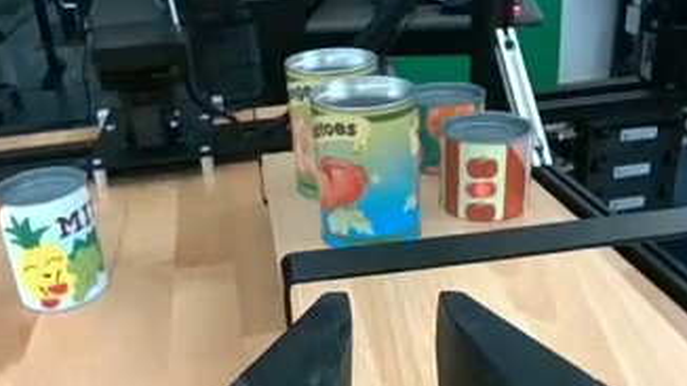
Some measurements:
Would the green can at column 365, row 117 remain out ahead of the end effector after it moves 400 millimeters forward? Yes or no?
No.
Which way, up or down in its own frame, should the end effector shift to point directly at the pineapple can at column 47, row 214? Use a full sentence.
In the end effector's frame, pointing straight at the pineapple can at column 47, row 214 requires the gripper to move down.
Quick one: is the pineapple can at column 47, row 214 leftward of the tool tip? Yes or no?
Yes.
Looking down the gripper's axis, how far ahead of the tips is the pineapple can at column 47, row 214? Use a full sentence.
Only counting the approach direction, the pineapple can at column 47, row 214 is forward of the fingertip plane by 0.325 meters.
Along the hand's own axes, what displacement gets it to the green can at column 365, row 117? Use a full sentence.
The TCP reaches the green can at column 365, row 117 after a tool-frame translation of 0.012 meters right, 0.037 meters down and 0.297 meters forward.
